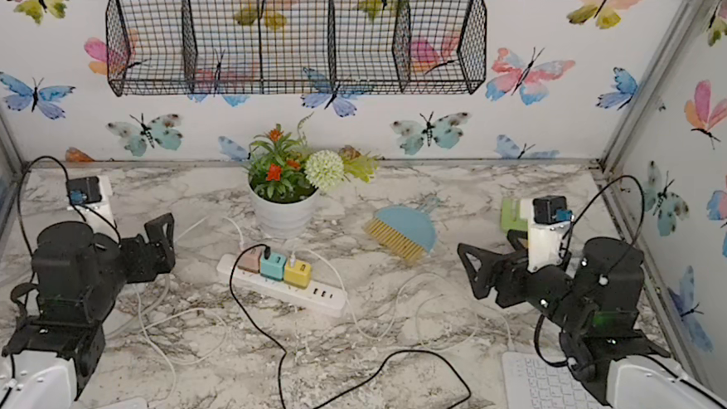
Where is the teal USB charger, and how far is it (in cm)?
(273, 267), 100.2 cm
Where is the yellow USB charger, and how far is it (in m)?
(298, 274), 0.993 m
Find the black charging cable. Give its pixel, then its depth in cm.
(466, 385), 94.1 cm
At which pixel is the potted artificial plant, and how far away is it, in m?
(285, 180), 1.006 m
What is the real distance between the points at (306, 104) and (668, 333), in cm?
72.9
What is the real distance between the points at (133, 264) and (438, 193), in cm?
65.3
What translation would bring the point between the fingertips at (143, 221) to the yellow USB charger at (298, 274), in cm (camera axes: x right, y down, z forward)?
21.4, 8.4, 14.3
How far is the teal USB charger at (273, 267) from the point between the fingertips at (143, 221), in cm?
24.2
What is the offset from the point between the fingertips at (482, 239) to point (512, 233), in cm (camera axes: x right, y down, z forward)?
4.4, -0.8, 0.8
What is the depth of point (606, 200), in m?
1.211
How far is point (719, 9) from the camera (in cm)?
96.8
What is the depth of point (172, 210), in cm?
116.5
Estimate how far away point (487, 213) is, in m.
1.160
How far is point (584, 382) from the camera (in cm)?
66.5
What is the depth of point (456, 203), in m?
1.176
